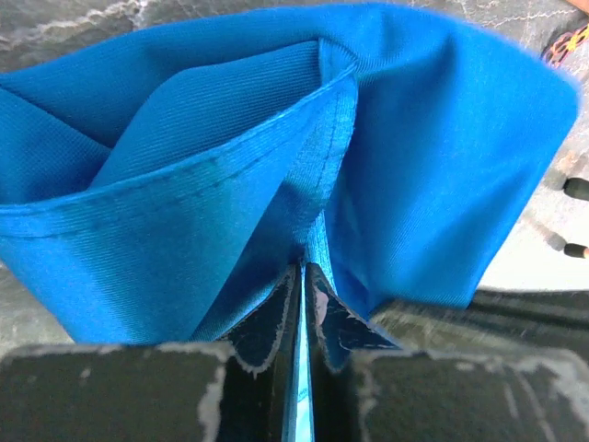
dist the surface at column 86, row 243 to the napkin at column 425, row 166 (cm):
8.4
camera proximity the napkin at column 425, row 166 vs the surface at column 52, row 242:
surface at column 52, row 242
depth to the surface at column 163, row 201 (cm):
7.5
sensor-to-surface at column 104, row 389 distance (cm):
3.2
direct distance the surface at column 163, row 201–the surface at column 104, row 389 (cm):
4.7
